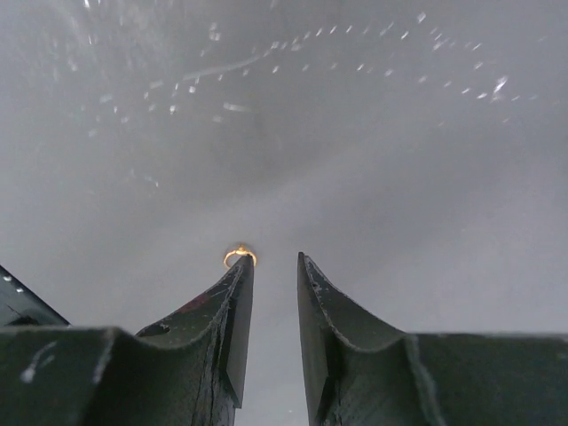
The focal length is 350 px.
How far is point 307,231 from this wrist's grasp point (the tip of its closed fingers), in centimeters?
8.0

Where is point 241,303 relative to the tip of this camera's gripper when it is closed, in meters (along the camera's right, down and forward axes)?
(-0.009, 0.007, -0.042)

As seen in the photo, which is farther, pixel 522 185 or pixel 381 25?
pixel 522 185

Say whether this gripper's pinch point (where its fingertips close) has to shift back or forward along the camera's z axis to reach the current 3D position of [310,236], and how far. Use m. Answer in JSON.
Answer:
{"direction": "forward", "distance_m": 0.080}

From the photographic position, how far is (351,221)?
22.8 centimetres

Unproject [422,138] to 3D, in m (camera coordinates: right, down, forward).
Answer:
(0.083, -0.047, 0.208)

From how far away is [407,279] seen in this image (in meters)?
0.26

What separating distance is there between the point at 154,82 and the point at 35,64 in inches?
2.09

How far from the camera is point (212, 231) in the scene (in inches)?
8.49

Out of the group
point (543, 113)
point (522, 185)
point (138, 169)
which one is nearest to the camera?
point (138, 169)

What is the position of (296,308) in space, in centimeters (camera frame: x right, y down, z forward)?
(1.0, 6.8, 25.7)

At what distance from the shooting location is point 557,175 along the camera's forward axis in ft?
0.77

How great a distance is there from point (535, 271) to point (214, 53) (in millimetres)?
289

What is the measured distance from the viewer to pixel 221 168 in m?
0.20

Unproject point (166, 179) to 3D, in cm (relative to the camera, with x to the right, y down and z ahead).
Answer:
(-6.6, -2.0, 19.6)

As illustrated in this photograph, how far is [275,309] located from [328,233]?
2.79 inches

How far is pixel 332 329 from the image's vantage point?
0.07 meters

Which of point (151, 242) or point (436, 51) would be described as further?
point (151, 242)

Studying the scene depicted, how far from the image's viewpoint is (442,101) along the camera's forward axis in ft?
0.65

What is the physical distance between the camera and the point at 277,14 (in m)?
0.17

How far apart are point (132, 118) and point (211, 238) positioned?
0.270 ft

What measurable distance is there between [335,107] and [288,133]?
2.9 centimetres

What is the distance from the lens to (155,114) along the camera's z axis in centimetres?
17.9

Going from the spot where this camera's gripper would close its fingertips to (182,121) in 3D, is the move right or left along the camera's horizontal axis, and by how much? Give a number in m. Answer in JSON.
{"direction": "left", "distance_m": 0.050}

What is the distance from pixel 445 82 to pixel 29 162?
0.23 meters

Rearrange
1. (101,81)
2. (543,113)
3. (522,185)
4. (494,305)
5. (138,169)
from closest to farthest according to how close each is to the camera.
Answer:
(101,81), (138,169), (543,113), (522,185), (494,305)
